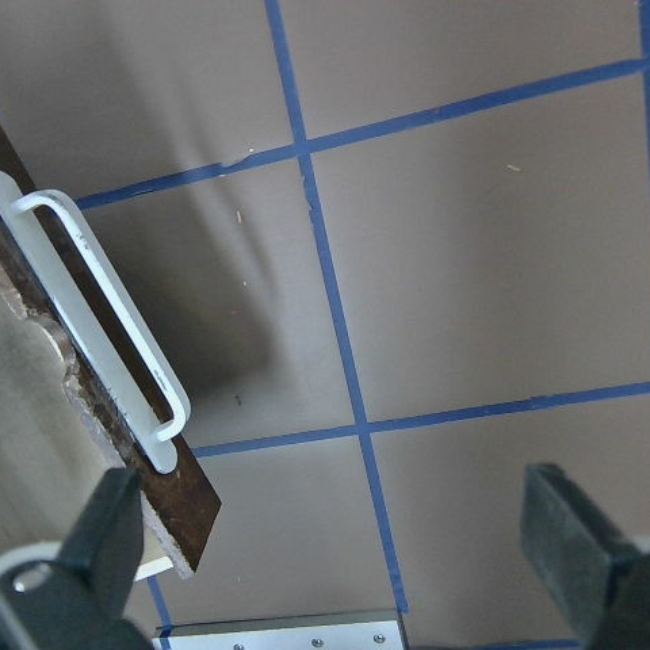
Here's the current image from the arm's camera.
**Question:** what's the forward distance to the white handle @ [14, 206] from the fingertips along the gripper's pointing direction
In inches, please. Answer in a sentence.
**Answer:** Only counting the approach direction, the white handle @ [14, 206] is forward of the fingertip plane by 8.3 in.

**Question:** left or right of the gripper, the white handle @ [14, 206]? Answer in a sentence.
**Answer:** In the photo, the white handle @ [14, 206] is found to the left of the gripper.

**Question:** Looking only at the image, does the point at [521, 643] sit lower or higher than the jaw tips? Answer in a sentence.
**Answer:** The point at [521, 643] is lower in the image.

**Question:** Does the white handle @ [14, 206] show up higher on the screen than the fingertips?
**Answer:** Yes.

